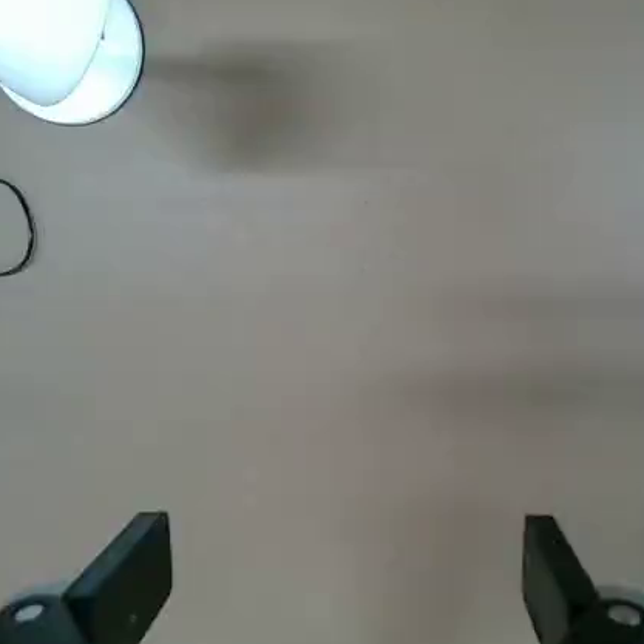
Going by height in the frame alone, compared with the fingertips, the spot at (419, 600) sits lower.
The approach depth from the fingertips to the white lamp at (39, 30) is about 15 cm.
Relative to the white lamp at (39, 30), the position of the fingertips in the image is lower.
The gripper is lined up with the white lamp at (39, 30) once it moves 16 cm to the left and 18 cm up.
